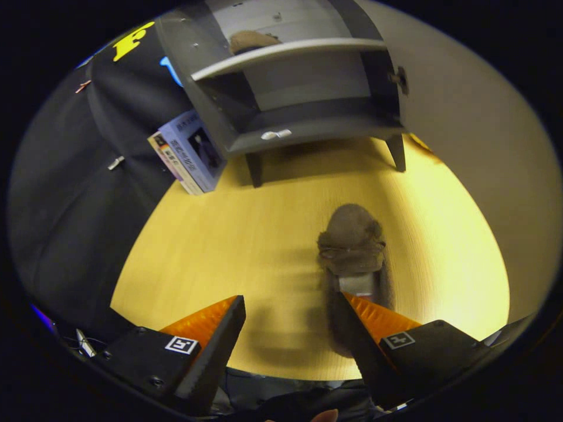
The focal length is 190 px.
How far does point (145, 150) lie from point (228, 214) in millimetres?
603

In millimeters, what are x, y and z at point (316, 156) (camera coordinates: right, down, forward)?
(85, -154, 447)

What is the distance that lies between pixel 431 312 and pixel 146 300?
53.5 centimetres

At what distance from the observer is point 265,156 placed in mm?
543

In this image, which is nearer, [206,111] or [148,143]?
[206,111]

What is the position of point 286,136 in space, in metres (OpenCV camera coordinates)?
(0.008, -0.148, 0.312)

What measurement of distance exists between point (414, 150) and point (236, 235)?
46.9 cm

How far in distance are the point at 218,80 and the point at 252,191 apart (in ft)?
1.024

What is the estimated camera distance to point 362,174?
14.03 inches

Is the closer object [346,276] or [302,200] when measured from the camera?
[346,276]

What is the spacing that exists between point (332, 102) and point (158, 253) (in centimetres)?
63.5

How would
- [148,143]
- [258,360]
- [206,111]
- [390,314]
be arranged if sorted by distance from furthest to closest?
[148,143] → [206,111] → [258,360] → [390,314]

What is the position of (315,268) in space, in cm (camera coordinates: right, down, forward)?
(4.9, 9.6, 26.4)

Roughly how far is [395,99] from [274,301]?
0.439 metres

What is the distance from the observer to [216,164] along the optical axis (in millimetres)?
522

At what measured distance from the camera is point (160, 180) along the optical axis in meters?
0.748

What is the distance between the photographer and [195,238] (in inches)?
15.78

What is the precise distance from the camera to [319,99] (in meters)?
0.474

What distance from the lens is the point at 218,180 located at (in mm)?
526

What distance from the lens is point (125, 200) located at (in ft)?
2.223

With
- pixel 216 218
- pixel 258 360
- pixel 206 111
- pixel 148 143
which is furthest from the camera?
pixel 148 143

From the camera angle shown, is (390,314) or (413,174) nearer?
(390,314)

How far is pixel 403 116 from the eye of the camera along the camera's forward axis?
0.235 meters
